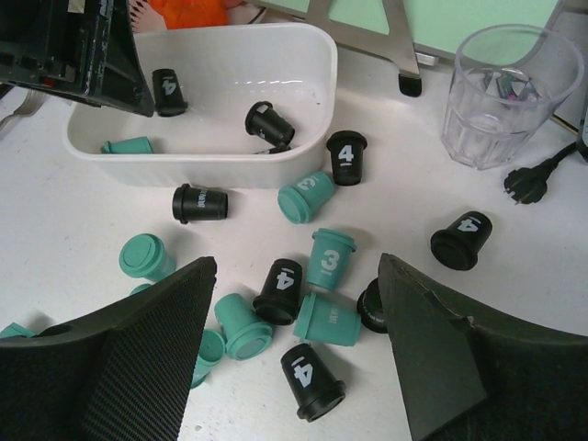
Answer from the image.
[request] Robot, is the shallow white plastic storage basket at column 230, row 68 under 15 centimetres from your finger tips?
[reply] nope
